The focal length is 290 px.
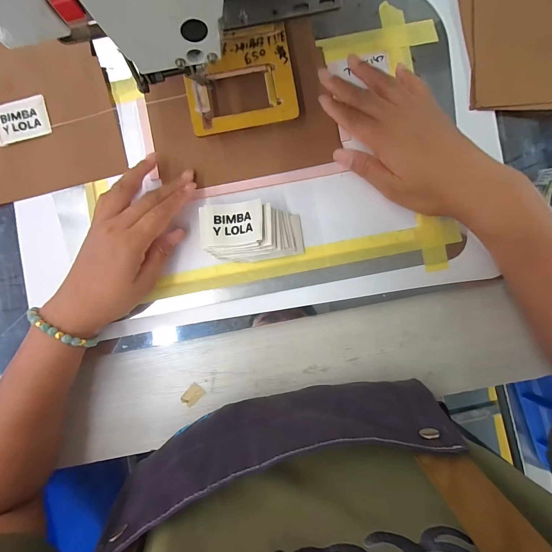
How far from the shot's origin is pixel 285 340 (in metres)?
0.316

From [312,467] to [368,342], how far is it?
0.155 metres

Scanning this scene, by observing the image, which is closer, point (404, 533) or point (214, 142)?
point (404, 533)

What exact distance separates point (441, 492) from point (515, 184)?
0.232 metres

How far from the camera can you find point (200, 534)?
0.556 feet

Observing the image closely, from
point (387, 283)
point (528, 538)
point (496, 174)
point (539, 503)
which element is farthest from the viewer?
point (387, 283)

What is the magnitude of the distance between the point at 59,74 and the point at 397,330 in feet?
1.452

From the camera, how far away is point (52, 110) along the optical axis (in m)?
0.301

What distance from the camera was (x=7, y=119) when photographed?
298 millimetres

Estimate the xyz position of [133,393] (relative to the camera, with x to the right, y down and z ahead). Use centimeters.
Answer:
(-15.8, 13.1, 31.4)

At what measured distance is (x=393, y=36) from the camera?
30.6 centimetres

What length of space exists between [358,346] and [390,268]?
0.299ft

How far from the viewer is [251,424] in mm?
216

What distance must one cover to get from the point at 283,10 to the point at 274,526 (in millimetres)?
416

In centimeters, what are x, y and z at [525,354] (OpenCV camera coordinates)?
(27.0, 8.6, 31.2)

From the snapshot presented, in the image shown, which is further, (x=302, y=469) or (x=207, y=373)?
(x=207, y=373)

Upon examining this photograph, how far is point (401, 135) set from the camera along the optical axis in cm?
25.2

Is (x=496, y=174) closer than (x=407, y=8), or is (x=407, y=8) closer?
(x=496, y=174)

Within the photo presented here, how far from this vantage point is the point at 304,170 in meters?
0.302

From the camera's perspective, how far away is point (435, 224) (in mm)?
298

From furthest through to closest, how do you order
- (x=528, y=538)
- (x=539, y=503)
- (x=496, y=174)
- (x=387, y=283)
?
(x=387, y=283) → (x=496, y=174) → (x=539, y=503) → (x=528, y=538)

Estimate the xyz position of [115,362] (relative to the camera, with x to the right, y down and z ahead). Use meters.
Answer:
(-0.178, 0.095, 0.313)

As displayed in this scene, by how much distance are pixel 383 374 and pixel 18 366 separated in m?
0.350
